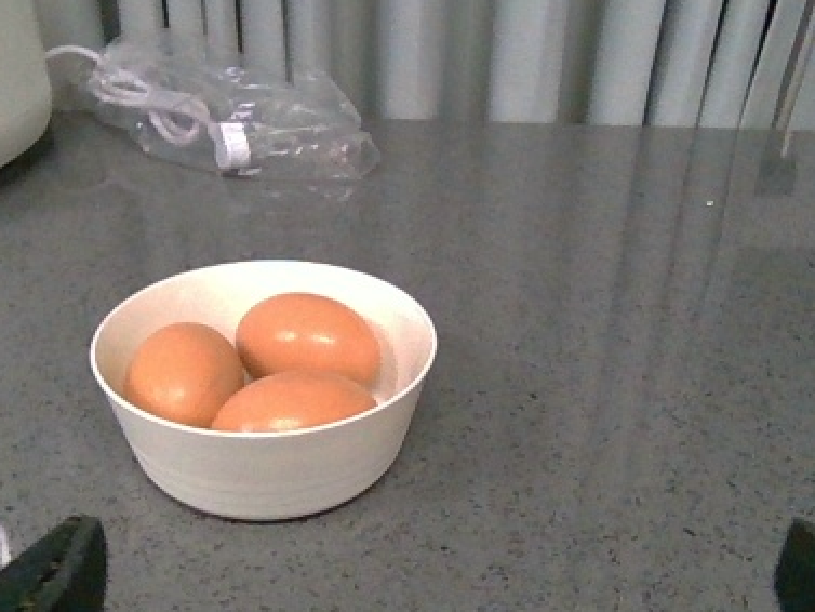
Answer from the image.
The white bowl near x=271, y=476 lies roughly 163 millimeters from the fingertips.
